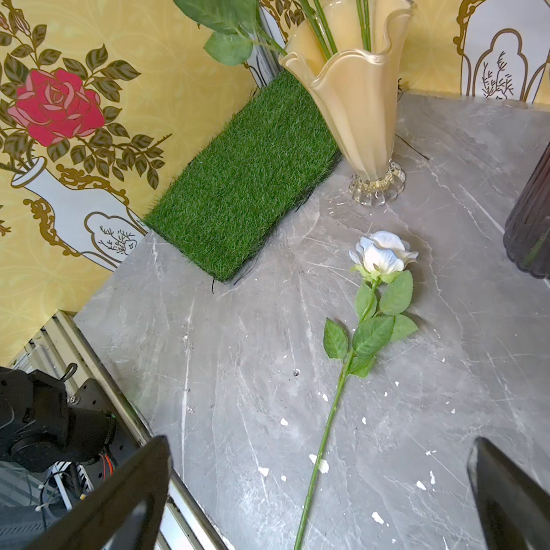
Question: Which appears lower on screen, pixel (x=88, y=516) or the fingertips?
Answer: In the photo, pixel (x=88, y=516) appears lower than the fingertips.

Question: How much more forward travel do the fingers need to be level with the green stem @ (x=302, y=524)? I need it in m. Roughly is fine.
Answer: That'd be 0.12 meters.

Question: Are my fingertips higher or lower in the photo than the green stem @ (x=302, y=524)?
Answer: In the photo, the fingertips appear higher than the green stem @ (x=302, y=524).

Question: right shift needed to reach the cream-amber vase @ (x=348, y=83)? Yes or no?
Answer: Yes

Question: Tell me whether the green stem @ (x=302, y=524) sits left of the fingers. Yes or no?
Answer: Yes

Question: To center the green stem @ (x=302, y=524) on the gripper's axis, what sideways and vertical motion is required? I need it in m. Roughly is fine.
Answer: It's 0.01 meters to the left and 0.28 meters down in the gripper's frame.

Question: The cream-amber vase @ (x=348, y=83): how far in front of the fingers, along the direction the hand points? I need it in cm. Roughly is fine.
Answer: I'd say 31 centimeters.

